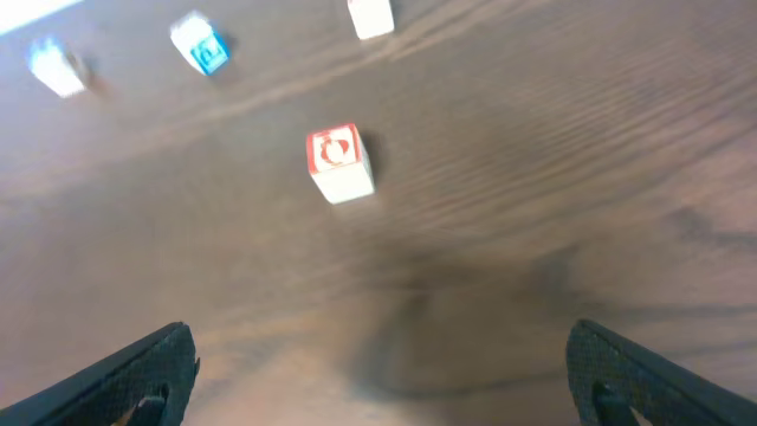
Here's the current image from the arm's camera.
- hand move to the block at 337,155: 0.9in to the left, 0.4in up and 5.5in forward
